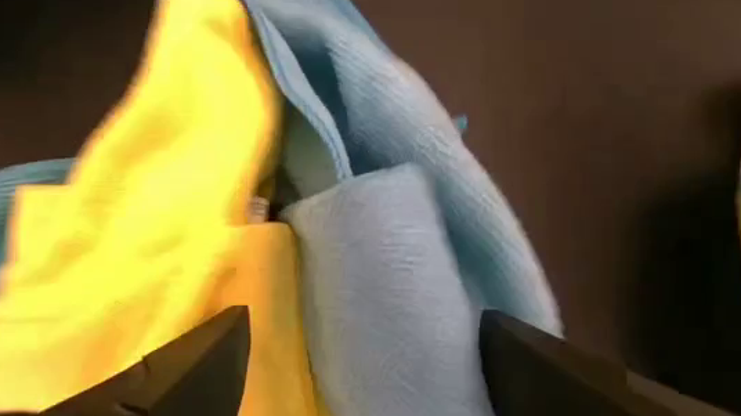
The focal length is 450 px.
> Is the yellow cloth located at x=138, y=253 on the left or right of the gripper as seen in the photo?
left
> How much approach distance remains between the fingertips and the yellow cloth located at x=138, y=253?
0.014 metres
